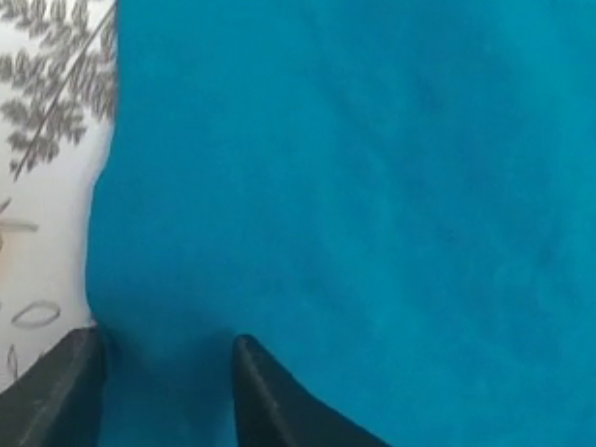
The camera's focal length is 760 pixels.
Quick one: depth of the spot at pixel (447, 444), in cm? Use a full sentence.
The camera is separated from the spot at pixel (447, 444) by 16.7 cm.
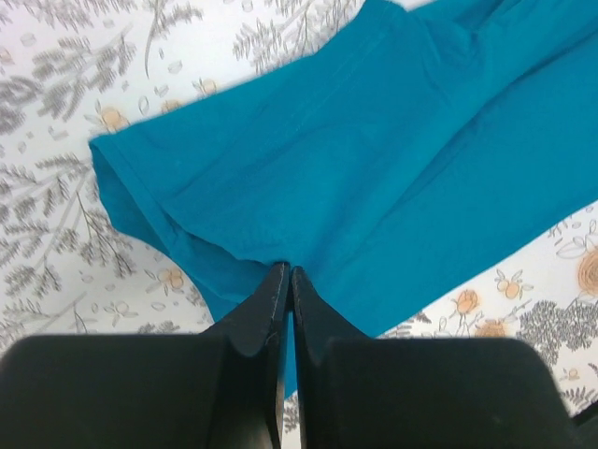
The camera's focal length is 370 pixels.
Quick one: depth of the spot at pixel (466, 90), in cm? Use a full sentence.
The camera is separated from the spot at pixel (466, 90) by 23.3 cm.
